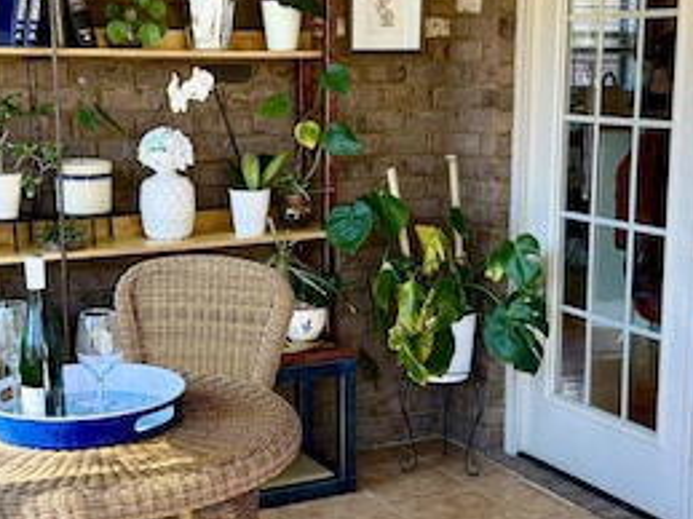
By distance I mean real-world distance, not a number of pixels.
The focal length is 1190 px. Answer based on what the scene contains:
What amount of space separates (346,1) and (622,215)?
1277 mm

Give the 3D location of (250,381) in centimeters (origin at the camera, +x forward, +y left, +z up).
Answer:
(304, 25, -31)

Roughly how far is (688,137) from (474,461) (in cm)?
153

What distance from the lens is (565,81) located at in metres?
4.19

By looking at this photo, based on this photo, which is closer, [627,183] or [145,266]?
[145,266]

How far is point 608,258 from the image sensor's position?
4094 mm

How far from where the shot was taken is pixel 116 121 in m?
4.02

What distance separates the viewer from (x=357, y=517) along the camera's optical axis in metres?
3.99

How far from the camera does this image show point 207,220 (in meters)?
4.15

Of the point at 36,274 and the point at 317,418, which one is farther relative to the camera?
the point at 317,418

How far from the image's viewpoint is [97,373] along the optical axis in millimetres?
2435

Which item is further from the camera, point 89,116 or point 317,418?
point 317,418

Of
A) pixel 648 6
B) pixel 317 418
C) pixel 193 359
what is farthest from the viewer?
pixel 317 418

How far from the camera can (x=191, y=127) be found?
419 centimetres

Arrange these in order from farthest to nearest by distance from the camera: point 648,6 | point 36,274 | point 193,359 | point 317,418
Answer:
1. point 317,418
2. point 648,6
3. point 193,359
4. point 36,274

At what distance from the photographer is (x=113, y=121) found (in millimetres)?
3957

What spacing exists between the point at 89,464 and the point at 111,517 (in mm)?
180

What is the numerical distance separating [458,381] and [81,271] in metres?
1.47

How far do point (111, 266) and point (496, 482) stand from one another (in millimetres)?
1584

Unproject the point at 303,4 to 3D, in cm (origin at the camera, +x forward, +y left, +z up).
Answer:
(401, 14, 86)

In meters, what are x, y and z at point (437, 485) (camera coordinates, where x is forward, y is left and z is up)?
(4.30, -0.33, -0.82)

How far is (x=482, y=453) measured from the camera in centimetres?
461

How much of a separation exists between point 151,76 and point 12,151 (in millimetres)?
550
